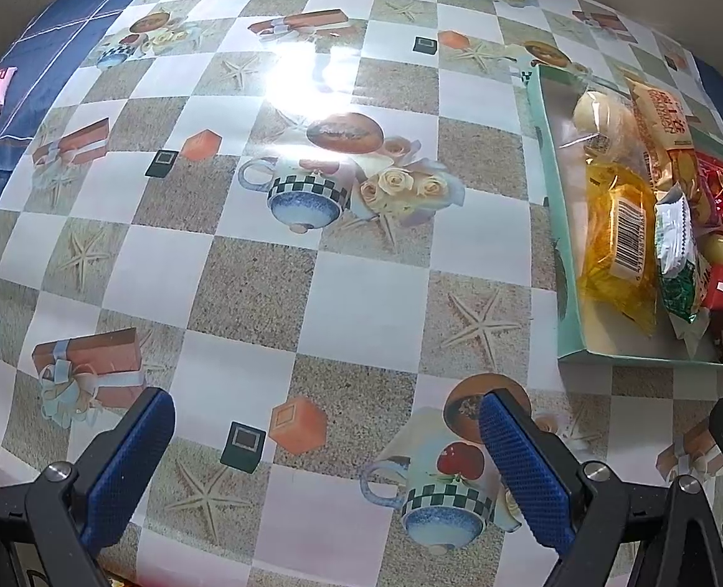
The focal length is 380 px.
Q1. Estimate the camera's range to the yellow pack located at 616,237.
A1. 7.4 inches

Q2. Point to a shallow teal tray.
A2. 571,315

